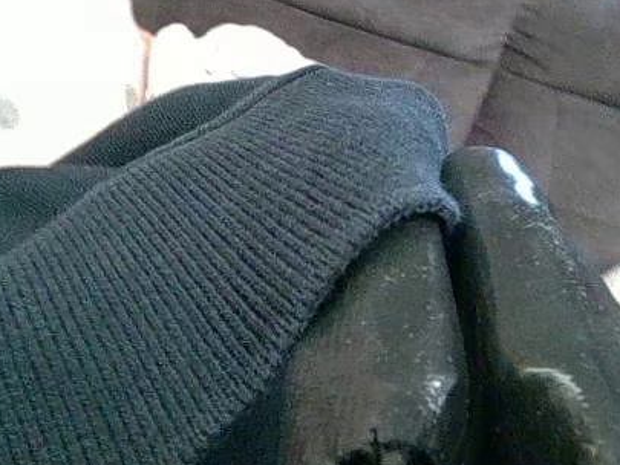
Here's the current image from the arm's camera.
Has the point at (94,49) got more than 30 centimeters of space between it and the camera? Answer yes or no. Yes.
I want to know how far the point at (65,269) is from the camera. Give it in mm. About 79 millimeters.
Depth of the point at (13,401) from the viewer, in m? About 0.070 meters.
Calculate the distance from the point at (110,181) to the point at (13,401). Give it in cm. About 3.2 centimeters.
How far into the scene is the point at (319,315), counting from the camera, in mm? About 64 millimeters.
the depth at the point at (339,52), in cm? About 93.5 centimeters.
